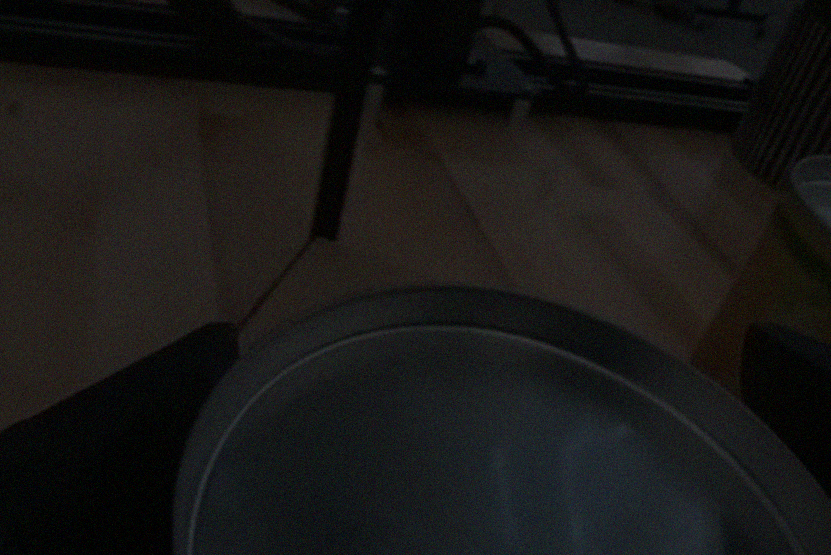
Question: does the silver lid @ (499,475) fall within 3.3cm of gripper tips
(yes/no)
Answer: yes

